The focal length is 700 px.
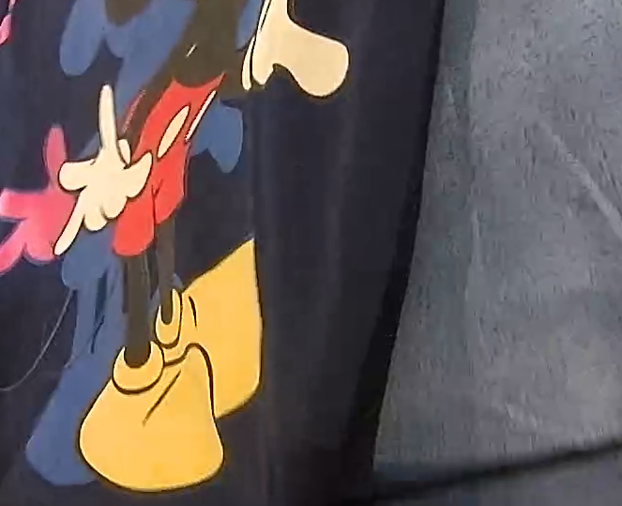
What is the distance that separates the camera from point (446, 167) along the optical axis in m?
0.20

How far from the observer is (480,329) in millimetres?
186

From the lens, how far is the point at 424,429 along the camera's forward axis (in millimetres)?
194

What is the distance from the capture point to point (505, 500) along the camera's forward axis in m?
0.17

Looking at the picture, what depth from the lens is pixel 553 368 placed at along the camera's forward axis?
0.556 feet

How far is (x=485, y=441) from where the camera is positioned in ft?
0.59

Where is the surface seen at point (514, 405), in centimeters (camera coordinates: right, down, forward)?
(5.4, 3.9, 17.6)

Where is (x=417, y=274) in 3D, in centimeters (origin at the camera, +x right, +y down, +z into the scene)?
(3.1, 0.6, 20.1)

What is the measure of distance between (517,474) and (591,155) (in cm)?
8.6

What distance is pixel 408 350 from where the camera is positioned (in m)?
0.20

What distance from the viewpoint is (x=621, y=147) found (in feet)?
0.54
